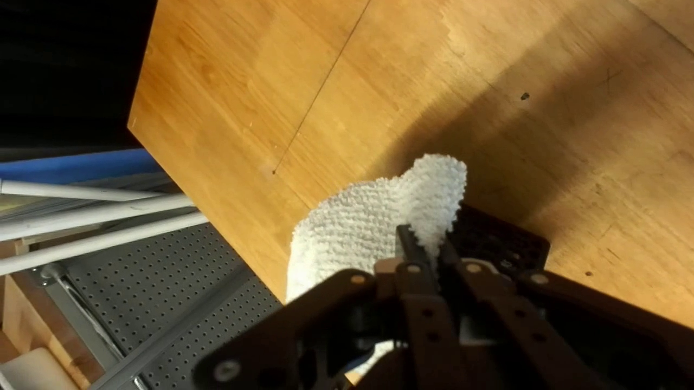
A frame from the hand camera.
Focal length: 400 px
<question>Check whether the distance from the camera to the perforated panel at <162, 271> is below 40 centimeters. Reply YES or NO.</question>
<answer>NO.</answer>
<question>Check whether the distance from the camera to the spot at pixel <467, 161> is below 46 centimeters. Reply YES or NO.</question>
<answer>YES.</answer>
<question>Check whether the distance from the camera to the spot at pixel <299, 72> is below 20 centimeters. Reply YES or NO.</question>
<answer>NO.</answer>
